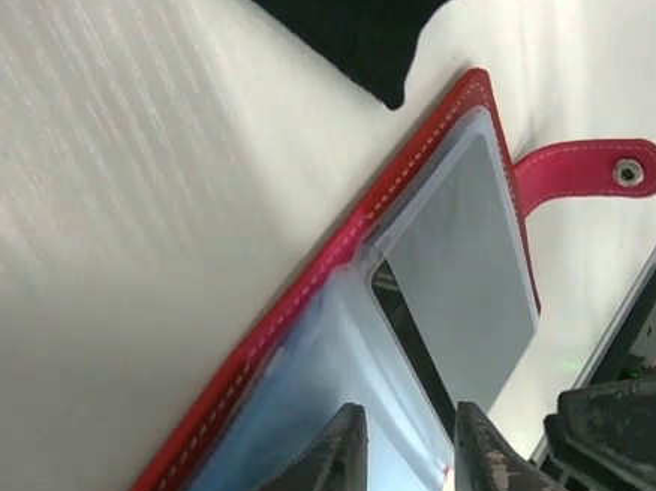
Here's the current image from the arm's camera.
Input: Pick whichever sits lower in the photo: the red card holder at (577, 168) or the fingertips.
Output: the fingertips
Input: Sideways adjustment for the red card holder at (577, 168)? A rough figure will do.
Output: 0.05 m to the right
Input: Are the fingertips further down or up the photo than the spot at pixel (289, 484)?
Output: up
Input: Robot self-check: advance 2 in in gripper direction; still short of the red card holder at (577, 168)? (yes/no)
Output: yes
